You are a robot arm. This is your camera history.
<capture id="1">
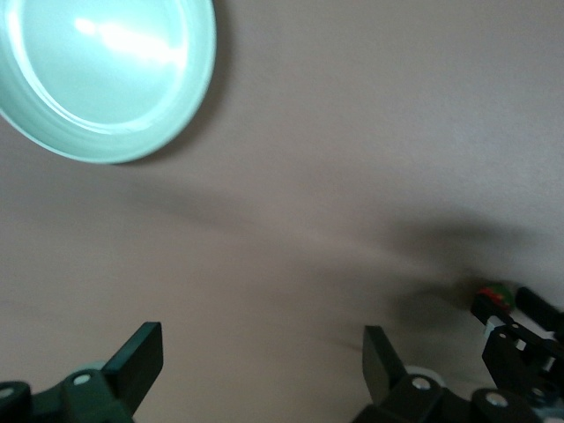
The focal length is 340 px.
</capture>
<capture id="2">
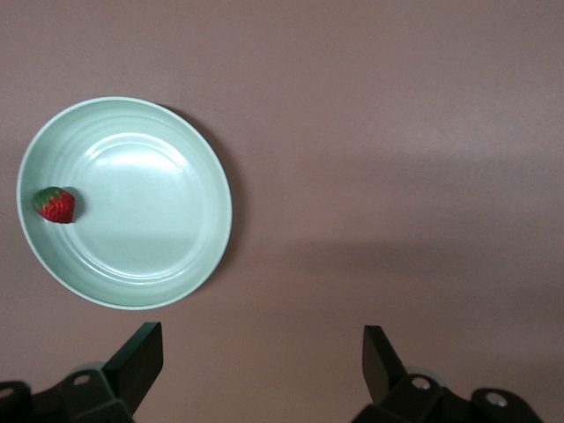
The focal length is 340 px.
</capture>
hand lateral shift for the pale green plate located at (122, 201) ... 14.8 cm to the left.
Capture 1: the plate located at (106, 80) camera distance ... 28.2 cm.
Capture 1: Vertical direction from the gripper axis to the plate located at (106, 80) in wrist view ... Up.
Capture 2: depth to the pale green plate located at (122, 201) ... 33.3 cm.
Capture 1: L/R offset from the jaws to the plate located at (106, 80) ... 13.8 cm to the left.
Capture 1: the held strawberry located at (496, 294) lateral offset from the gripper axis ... 20.0 cm to the right.
